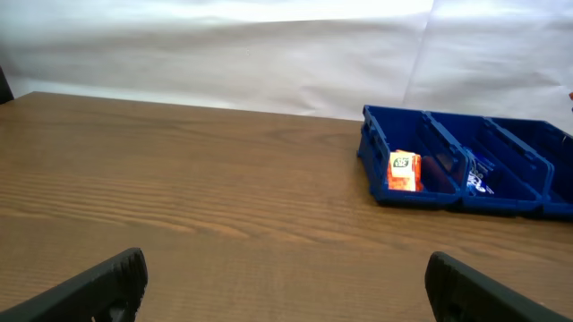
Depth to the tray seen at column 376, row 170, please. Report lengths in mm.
386 millimeters
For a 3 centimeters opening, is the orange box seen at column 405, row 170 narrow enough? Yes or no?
no
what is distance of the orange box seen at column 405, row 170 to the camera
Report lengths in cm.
37.7 centimeters
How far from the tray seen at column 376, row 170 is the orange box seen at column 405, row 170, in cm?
3.6 centimeters
